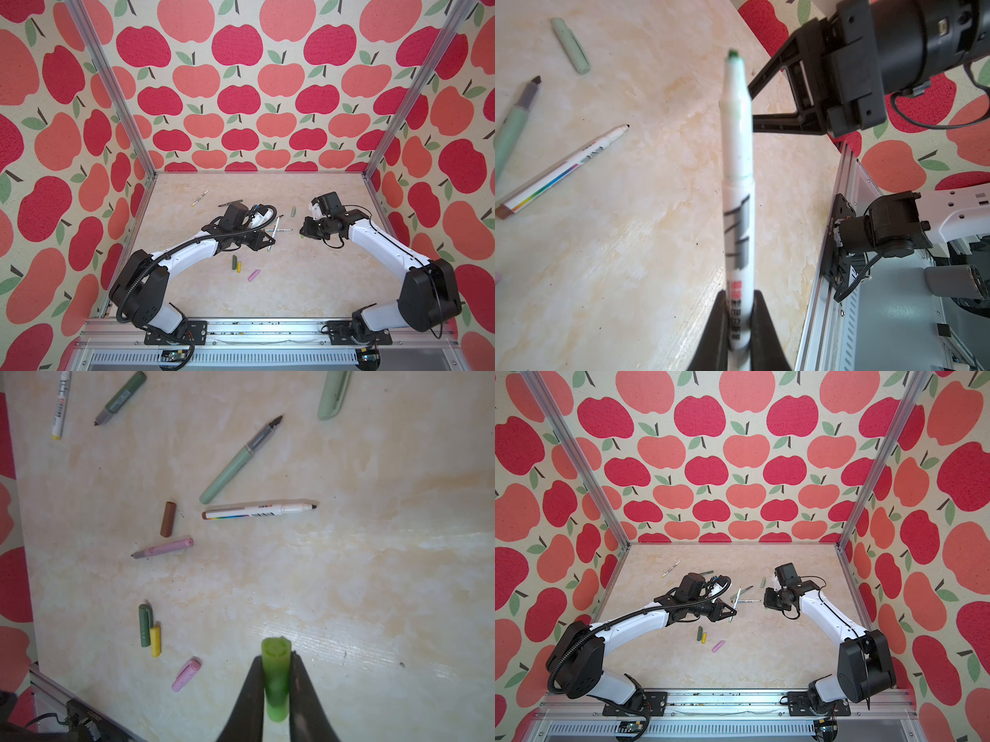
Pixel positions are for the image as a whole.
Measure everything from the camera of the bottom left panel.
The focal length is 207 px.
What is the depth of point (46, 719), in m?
0.496
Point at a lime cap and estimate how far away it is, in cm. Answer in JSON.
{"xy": [276, 676], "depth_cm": 8.2}
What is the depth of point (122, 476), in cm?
30.7
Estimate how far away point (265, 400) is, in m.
0.203
